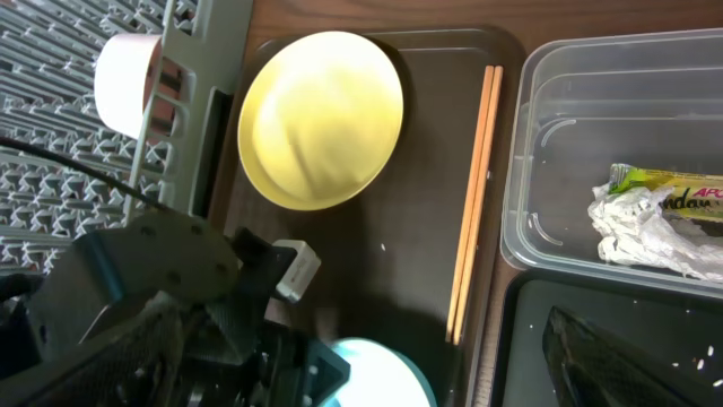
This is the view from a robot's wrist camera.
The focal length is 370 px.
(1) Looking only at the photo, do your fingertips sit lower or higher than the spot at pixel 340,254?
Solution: lower
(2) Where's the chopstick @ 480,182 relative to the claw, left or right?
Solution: right
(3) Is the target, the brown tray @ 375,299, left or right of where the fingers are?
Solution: right
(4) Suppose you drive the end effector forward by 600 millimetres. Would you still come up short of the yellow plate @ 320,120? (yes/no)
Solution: no
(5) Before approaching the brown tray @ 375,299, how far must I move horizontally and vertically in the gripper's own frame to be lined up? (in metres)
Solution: right by 0.01 metres, down by 0.15 metres
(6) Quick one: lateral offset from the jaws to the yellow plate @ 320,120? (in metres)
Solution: left by 0.04 metres
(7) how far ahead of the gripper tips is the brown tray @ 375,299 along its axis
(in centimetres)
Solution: 20 centimetres
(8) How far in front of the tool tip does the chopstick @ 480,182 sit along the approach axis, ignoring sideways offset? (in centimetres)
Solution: 22 centimetres
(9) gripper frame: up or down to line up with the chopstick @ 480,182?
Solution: down
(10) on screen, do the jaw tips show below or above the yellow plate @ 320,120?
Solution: below
